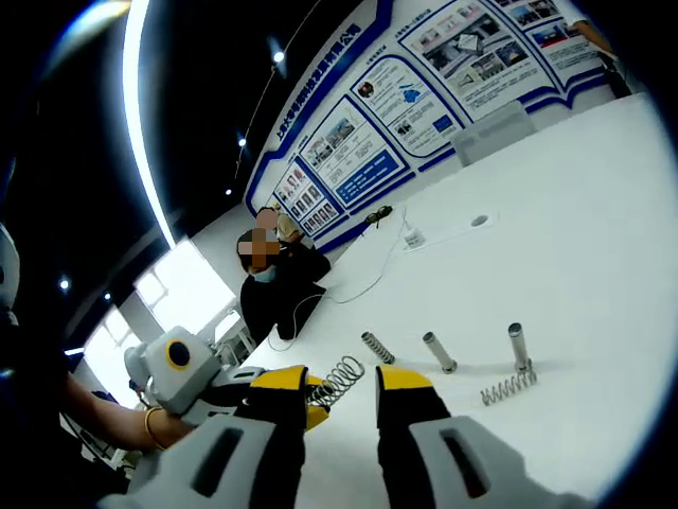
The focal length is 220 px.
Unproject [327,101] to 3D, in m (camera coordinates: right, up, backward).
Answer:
(-0.173, 1.847, -2.070)

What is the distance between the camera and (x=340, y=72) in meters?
1.73

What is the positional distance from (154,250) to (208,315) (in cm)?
185.7

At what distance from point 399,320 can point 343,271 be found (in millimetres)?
472

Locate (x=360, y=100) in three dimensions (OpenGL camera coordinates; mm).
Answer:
(186, 1694, -1879)

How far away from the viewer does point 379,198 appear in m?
2.68

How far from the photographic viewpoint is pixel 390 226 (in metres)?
0.87

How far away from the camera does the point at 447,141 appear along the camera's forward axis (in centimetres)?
171.4

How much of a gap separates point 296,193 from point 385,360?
3.56 m

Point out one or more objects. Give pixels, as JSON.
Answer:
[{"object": "bright window", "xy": [184, 291]}, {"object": "seated person", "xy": [278, 280]}]

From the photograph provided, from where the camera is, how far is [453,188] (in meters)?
0.71

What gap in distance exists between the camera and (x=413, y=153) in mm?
2013

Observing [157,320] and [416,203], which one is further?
[157,320]

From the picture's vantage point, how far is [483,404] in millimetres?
135

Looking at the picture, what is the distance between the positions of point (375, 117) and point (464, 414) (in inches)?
96.51

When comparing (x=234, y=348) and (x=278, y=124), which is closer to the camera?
(x=234, y=348)

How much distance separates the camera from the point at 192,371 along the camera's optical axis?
0.15 meters

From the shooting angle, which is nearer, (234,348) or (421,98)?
(421,98)
